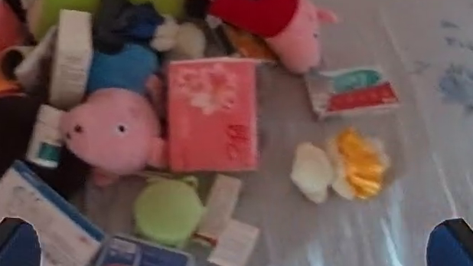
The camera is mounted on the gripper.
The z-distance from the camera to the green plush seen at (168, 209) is 44.1 centimetres.
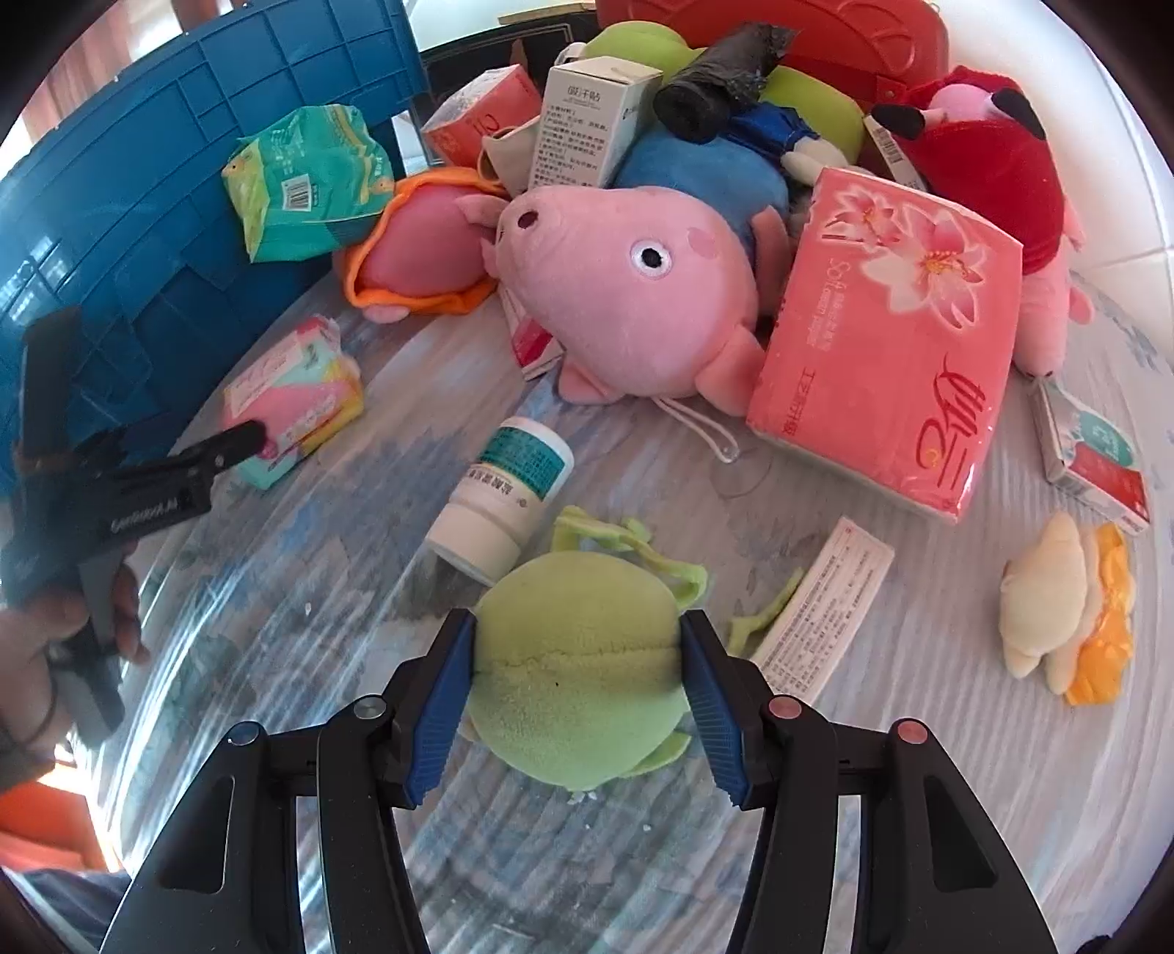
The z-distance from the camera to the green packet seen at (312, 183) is 18.5 centimetres.
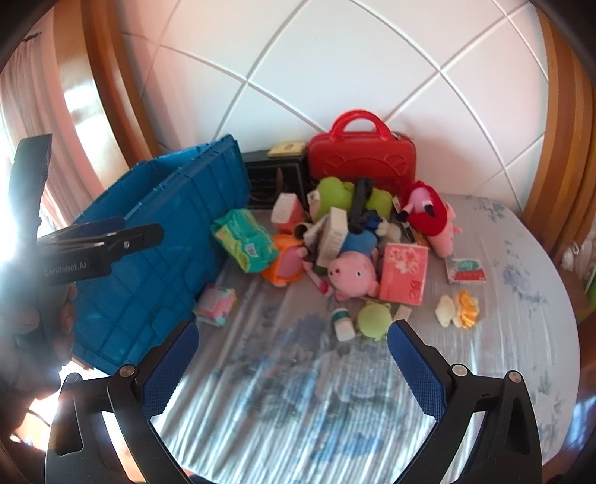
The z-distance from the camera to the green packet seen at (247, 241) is 46.7 centimetres.
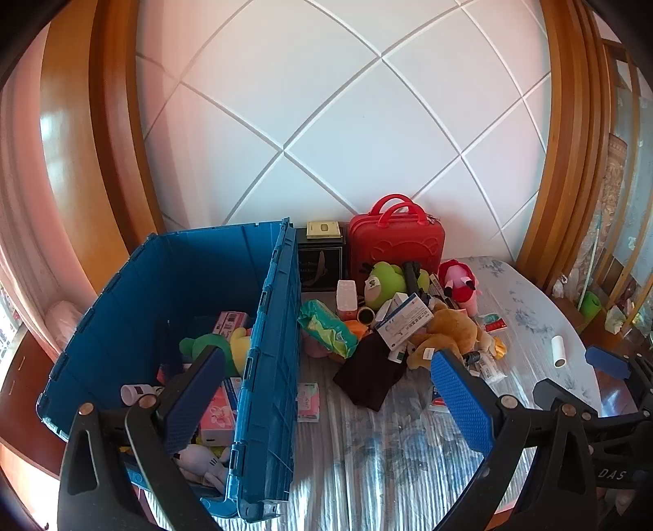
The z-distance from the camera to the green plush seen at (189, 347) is 45.0 centimetres.
